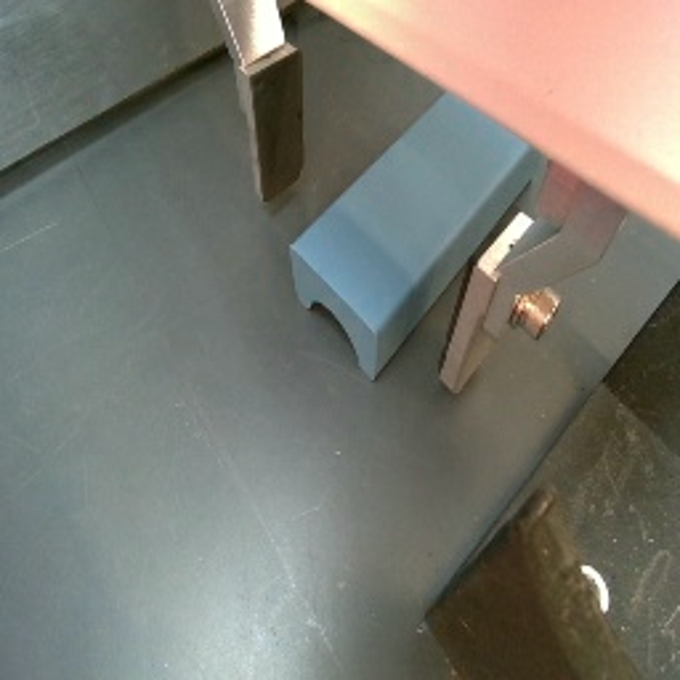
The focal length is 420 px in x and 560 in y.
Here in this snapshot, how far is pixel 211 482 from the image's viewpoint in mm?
128

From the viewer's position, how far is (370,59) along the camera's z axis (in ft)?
0.70

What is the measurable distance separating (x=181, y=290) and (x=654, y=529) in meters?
0.16

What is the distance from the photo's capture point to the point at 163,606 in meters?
0.12

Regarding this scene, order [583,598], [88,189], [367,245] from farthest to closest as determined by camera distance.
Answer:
1. [88,189]
2. [367,245]
3. [583,598]

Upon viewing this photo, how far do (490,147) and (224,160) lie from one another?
4.43 inches

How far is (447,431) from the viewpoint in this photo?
0.13 metres

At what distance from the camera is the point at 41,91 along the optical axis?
0.598ft

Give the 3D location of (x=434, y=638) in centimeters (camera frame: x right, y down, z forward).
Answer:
(2.7, 5.8, 10.8)

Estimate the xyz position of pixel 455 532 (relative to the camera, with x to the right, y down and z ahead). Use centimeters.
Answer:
(3.5, 4.1, 11.9)

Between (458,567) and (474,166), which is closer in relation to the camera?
(458,567)

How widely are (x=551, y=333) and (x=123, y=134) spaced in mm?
199

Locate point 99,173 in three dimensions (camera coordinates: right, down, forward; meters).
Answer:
(-0.106, -0.058, 0.188)

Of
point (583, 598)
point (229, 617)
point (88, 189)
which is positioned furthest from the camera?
point (88, 189)

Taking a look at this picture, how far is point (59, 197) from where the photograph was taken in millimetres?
183

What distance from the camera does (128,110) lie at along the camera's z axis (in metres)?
0.20

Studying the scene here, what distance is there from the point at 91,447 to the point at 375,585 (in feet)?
0.32

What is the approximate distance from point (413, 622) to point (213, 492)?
64mm

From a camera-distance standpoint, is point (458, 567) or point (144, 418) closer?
point (458, 567)

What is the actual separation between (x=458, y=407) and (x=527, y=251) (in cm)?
5.0

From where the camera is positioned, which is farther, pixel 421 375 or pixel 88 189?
pixel 88 189

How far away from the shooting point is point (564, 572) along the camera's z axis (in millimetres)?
49

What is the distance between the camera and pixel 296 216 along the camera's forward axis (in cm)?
17.1
